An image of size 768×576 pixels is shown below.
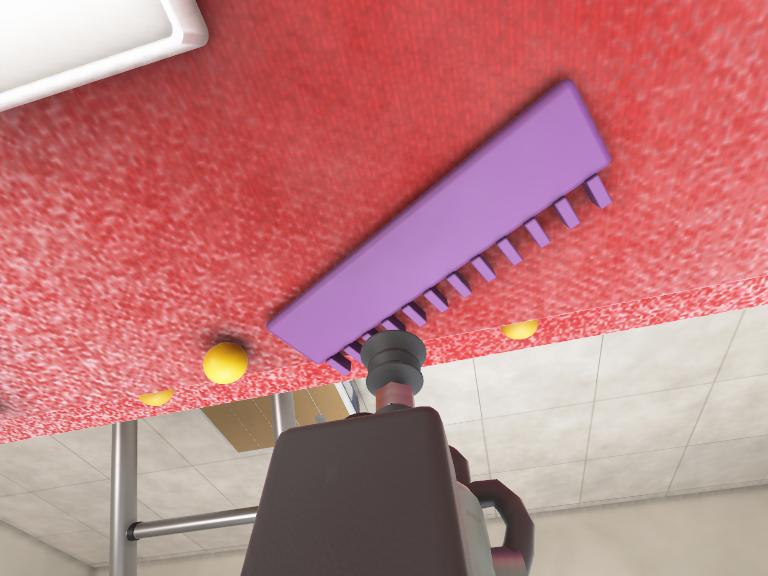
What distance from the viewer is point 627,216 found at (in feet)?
0.603

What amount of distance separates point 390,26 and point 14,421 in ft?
1.690

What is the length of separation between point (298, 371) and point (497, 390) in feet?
3.985

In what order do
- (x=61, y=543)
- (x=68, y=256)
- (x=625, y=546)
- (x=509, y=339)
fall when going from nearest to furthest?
(x=68, y=256) < (x=509, y=339) < (x=625, y=546) < (x=61, y=543)

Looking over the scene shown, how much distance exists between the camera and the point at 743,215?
18.4cm

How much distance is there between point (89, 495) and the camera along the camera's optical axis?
1.799 meters

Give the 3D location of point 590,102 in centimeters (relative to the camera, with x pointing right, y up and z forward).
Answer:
(9.0, 8.1, 15.3)

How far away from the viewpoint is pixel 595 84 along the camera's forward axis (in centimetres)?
14.9

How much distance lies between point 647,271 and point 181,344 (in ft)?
0.950

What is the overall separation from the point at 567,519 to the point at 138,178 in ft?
8.075

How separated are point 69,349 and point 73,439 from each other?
1.826 meters

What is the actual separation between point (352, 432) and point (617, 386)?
1.643 metres

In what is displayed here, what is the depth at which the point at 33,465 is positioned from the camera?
5.360ft

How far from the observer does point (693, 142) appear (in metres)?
0.163

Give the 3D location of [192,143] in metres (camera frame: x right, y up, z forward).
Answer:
(-0.087, 0.066, 0.160)

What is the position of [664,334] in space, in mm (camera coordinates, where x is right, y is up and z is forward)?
(974, -161, 1224)

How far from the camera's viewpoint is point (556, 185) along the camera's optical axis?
16.6 cm

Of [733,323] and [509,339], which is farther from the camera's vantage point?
[733,323]

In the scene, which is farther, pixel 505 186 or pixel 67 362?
pixel 67 362

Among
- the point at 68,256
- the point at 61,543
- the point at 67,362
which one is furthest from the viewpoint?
the point at 61,543

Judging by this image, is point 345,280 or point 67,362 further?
point 67,362

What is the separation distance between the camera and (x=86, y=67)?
12.2 centimetres

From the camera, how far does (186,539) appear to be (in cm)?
211.7
